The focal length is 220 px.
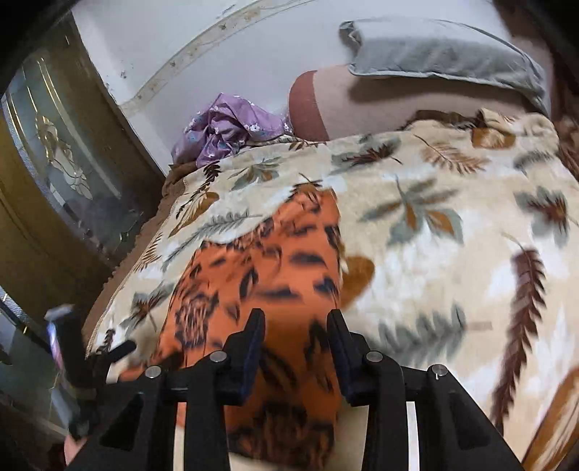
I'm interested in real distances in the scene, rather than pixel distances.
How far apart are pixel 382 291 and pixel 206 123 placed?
0.67 metres

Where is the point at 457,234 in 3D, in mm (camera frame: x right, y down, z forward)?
(201, -25, 218)

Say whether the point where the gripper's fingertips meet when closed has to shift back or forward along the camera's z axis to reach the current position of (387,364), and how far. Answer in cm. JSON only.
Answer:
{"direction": "back", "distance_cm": 6.0}

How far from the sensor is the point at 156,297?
0.33 m

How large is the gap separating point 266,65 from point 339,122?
1.503 feet

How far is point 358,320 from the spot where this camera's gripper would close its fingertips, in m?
0.10

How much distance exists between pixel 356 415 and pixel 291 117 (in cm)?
67.6

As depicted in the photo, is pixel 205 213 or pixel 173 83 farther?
pixel 173 83

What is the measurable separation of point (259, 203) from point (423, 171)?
0.31 meters

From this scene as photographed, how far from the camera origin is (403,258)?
230mm

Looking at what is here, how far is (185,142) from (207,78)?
409 mm

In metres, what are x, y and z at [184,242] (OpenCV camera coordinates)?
(-0.241, -0.027, 0.449)

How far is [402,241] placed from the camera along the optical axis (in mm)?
245

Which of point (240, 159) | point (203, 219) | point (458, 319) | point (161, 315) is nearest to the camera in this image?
point (458, 319)

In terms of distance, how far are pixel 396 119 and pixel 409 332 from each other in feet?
1.61

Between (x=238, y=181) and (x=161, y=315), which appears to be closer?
(x=161, y=315)

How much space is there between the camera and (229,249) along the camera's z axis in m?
0.27

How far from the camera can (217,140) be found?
0.58 m

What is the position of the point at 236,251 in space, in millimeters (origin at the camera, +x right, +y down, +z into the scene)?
(-67, -4, 256)

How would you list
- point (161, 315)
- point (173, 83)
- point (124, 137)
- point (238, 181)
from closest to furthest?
point (161, 315) < point (238, 181) < point (173, 83) < point (124, 137)

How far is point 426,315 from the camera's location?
177mm

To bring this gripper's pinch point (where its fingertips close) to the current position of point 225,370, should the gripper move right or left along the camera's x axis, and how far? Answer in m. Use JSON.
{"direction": "left", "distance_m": 0.026}

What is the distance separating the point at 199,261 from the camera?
26.9 centimetres

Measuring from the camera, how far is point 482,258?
7.35 inches

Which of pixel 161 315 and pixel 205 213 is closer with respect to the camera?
pixel 161 315

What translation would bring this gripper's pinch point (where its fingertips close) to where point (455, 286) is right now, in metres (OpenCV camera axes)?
(0.164, -0.004, 0.053)

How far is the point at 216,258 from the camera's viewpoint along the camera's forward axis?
0.26 meters
